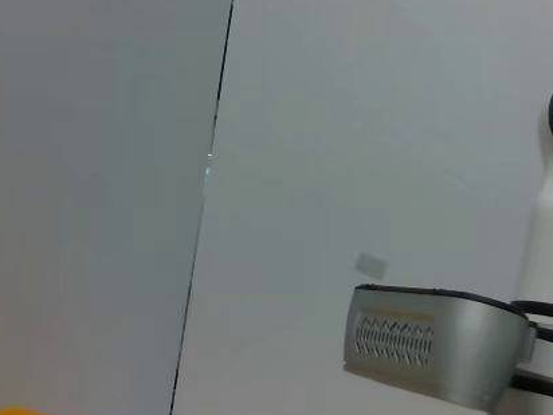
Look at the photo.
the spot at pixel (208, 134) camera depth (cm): 90.7
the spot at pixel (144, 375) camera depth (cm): 83.4
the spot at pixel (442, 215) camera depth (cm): 84.1
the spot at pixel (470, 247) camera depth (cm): 83.1
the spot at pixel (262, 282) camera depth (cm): 88.6
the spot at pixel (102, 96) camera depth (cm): 70.4
